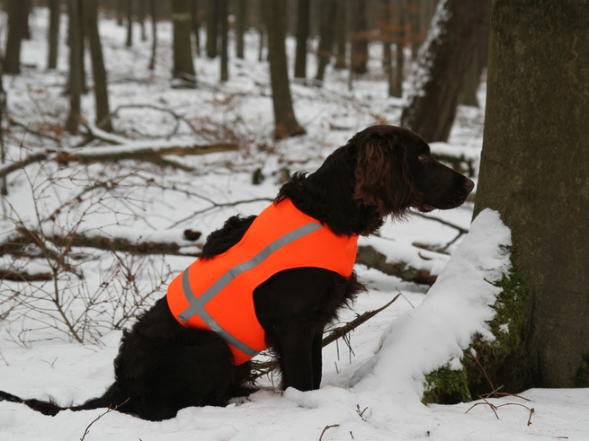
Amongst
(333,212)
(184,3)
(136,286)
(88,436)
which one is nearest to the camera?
(88,436)

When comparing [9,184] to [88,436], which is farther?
[9,184]

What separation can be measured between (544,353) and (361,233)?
1254 mm

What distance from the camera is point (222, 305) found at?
328 centimetres

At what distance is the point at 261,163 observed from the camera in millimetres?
10552

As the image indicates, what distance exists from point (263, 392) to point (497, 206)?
181 cm

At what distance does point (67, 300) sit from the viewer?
542 cm

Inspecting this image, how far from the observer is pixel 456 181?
343 cm

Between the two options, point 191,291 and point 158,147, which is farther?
point 158,147

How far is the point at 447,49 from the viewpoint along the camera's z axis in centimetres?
913

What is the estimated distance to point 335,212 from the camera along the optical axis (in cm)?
323

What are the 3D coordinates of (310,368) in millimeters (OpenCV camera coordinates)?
(91, 834, 3288)

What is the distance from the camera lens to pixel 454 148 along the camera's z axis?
310 inches

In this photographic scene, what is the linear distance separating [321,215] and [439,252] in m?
3.12

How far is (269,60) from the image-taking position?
13716 mm

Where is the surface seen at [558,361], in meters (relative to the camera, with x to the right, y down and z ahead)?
(1.50, 0.80, 3.33)

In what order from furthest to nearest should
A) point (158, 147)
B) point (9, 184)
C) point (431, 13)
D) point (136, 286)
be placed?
point (431, 13) > point (9, 184) > point (158, 147) > point (136, 286)

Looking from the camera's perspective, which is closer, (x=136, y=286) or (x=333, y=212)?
(x=333, y=212)

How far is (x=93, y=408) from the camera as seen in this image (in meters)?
3.30

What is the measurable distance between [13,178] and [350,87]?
14.4m

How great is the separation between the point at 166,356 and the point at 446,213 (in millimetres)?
5920

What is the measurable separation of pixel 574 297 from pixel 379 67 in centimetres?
3082

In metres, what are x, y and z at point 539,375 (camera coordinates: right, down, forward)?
(1.42, 0.90, 3.38)
